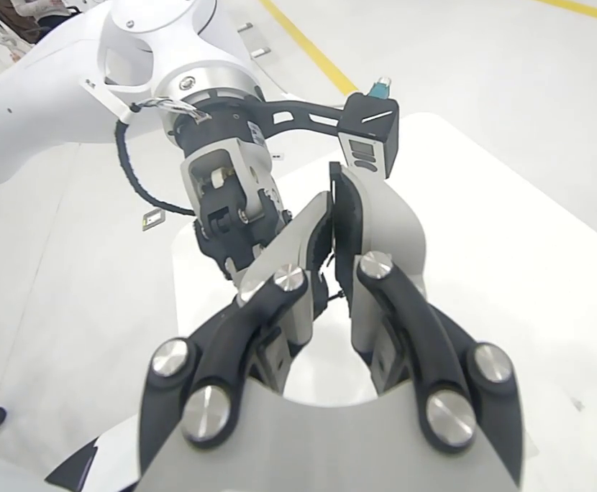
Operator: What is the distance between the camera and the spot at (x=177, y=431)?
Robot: 0.067 m.
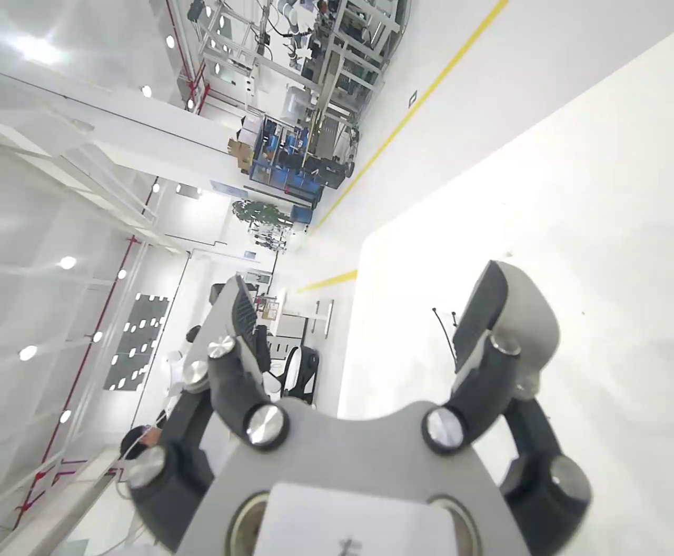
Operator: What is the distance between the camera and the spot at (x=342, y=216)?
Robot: 3.575 m.
